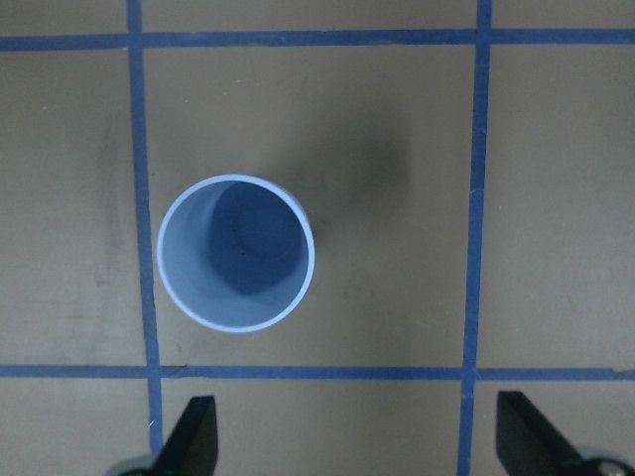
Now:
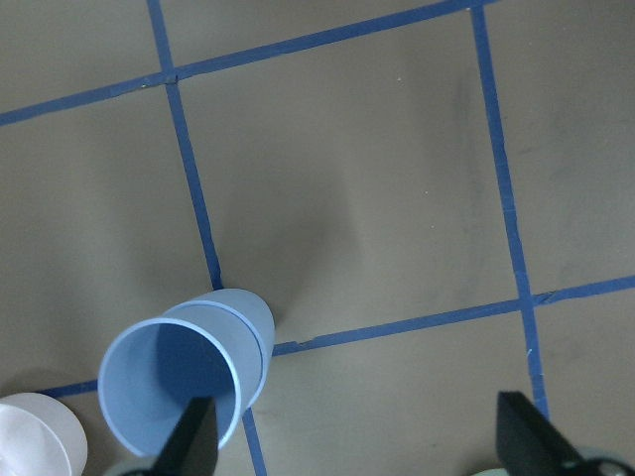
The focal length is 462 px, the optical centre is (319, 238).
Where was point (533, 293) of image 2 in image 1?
[162, 363]
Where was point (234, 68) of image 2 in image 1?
out of view
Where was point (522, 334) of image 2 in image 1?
[146, 404]
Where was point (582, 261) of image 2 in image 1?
[216, 341]
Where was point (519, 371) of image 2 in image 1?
[140, 441]
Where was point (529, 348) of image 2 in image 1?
[152, 420]
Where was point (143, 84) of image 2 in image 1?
out of view
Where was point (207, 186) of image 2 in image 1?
out of view
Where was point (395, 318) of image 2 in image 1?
[17, 361]
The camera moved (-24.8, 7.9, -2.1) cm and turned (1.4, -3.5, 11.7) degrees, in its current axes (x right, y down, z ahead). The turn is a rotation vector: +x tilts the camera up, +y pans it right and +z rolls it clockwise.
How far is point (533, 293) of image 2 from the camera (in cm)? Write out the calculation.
Same point in image 1: (162, 363)
Lens distortion: small
Corrected for the turn = (162, 363) rotated by (-1.4, 3.5, -11.7) degrees = (221, 399)
Shift in x = 221 - 533 = -312 px
Pixels from centre = 221 - 319 = -98 px
Depth = (focal length * move right - pixels from centre * move ahead) / shift = (462 * (-24.8) - (-98) * (-2.1)) / (-312) = (-11457.6 - 205.8) / (-312) = -11663.4 / (-312) = 37.4 cm
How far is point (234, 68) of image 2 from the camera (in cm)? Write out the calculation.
Same point in image 1: out of view, so can't triangulate
Depth by eye ~ 36.4 cm
